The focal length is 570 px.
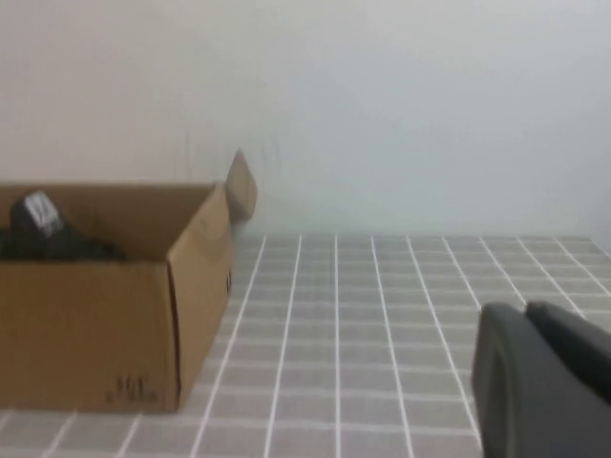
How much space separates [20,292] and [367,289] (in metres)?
0.343

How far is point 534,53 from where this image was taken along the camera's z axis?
2.261ft

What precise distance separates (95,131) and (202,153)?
0.144 m

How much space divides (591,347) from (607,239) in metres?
0.761

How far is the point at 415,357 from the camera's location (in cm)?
48.7

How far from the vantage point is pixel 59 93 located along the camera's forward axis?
75.1 cm

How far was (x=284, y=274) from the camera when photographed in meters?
0.644

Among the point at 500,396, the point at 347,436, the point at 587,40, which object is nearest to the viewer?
the point at 500,396

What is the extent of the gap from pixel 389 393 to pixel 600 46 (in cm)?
50.8

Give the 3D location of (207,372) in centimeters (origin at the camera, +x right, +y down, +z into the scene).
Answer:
(-7.2, 11.1, 46.3)

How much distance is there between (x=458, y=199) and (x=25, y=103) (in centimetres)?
58.4

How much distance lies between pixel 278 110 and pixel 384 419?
44.7cm

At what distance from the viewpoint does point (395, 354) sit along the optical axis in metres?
0.492

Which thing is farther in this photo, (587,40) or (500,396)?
(587,40)

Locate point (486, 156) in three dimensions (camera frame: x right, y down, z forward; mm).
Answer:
(241, -100, 738)

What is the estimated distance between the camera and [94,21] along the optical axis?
71.4 cm

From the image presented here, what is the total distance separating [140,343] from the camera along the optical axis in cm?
39.5

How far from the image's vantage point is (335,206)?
780mm

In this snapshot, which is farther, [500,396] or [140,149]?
[140,149]

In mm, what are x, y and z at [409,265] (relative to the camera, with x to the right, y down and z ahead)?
(131, 36, 673)

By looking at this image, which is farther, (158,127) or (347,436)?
(158,127)

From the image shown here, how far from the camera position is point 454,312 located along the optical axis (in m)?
0.565

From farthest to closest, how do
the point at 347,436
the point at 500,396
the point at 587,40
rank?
the point at 587,40 > the point at 347,436 > the point at 500,396
